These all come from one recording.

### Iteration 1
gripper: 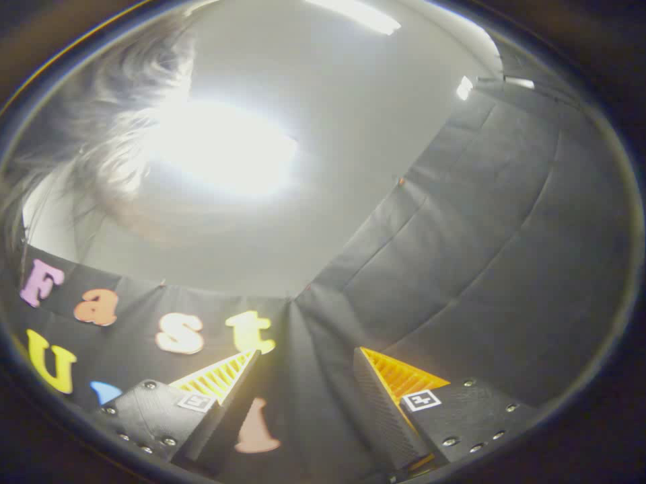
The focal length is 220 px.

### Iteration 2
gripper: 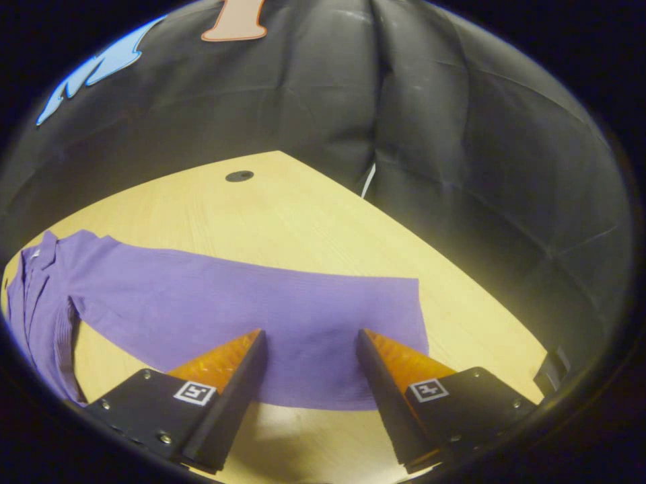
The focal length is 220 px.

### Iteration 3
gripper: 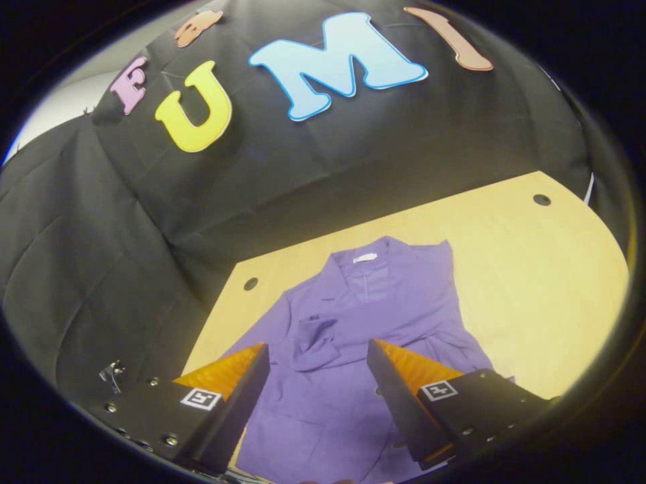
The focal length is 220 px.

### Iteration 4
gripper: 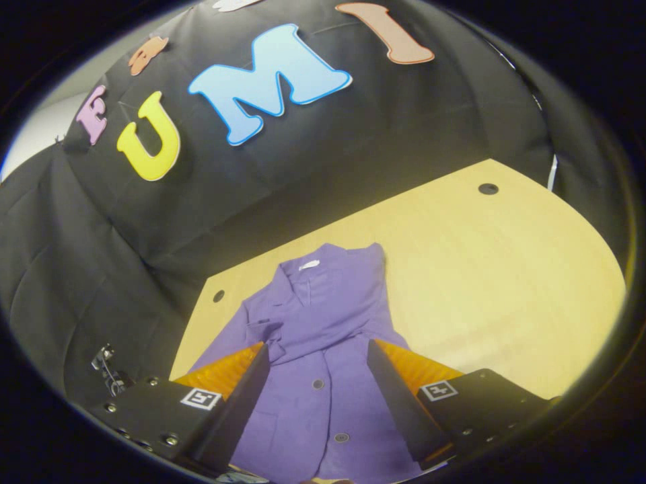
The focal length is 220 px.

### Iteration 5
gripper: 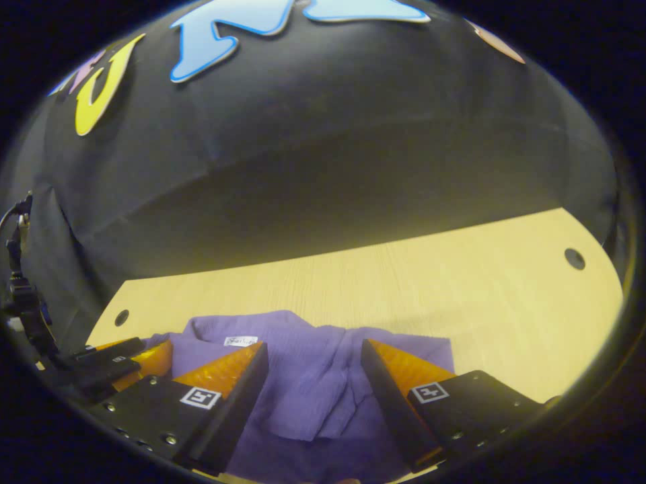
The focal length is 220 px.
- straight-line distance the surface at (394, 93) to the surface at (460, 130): 10.2 cm
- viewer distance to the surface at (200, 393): 5.9 cm
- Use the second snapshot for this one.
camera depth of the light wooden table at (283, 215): 23.7 cm
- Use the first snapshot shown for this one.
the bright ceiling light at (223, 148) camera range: 51.7 cm
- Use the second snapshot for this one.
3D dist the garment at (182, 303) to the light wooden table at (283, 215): 14.8 cm
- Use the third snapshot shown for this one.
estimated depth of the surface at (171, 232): 80.4 cm
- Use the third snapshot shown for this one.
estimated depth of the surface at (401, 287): 34.5 cm
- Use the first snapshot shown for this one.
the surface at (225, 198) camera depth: 66.3 cm
